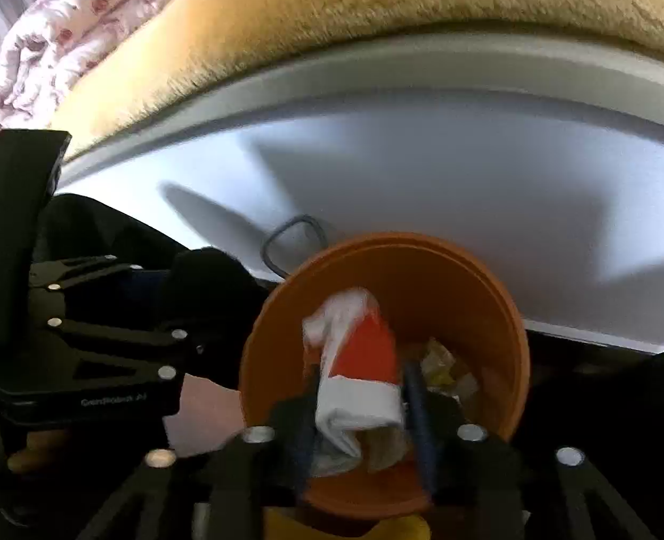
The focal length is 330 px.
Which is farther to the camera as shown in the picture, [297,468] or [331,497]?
[331,497]

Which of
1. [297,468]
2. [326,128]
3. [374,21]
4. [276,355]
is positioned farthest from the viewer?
[276,355]

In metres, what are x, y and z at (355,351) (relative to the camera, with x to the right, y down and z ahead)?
(0.008, 0.030, 0.117)

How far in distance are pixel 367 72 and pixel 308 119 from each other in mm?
79

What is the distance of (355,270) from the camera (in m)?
0.322

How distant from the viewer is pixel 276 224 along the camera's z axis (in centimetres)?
35.7

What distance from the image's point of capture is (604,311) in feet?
0.827

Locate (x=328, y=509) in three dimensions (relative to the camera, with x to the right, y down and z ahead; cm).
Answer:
(-0.7, 18.1, 20.1)

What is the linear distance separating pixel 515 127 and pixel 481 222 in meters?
0.097

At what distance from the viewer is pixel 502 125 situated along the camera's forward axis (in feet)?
0.472

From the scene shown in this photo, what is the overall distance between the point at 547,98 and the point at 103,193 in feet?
1.894

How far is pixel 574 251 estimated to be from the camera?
0.204m

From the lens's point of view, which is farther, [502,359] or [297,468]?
[502,359]

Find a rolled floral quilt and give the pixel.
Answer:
(79, 24)

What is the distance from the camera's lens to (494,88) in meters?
0.110

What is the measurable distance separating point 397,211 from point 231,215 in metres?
0.209

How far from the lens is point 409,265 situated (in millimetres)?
303

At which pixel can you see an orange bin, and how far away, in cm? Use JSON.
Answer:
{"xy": [490, 307], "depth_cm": 24.5}

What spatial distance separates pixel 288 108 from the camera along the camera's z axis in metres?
0.193
